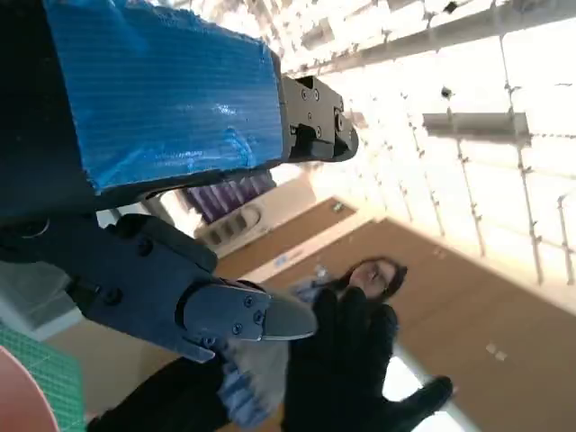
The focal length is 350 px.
Give me the range from the camera to pixel (544, 183).
A. 1.29 m B. 2.51 m C. 4.87 m
B. 2.51 m
Give me the range from the camera to pixel (553, 375).
A. 3.02 m B. 1.80 m C. 0.64 m D. 1.07 m
B. 1.80 m
Give me the range from the camera to pixel (454, 103).
A. 4.87 m B. 2.91 m
B. 2.91 m
Give me the range from the camera to pixel (526, 317).
A. 1.01 m B. 2.15 m
B. 2.15 m
